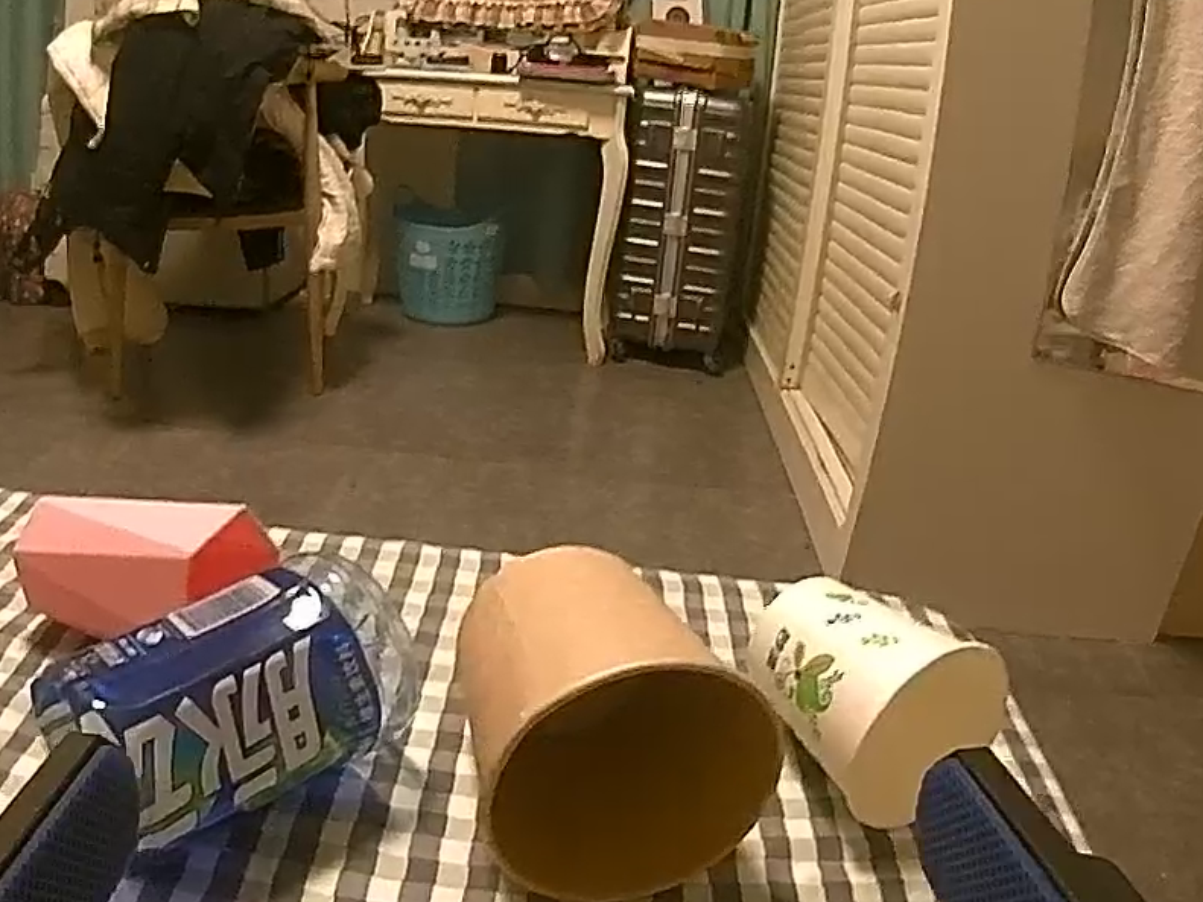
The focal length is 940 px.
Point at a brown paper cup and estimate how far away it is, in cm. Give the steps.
Pixel: (628, 755)
Edge pixels: (464, 618), (715, 862)
Size in the image = sqrt((715 - 464)^2 + (862 - 618)^2) = 350 px
Physical size ≈ 11.0 cm
Depth = focal length * physical size / size in the image = 940 * 11.0 / 350 = 29.5 cm
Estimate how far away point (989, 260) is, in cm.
110.5
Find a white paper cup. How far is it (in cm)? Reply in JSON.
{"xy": [882, 692], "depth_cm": 27.1}
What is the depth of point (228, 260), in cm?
231.6
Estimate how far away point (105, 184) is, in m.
1.518
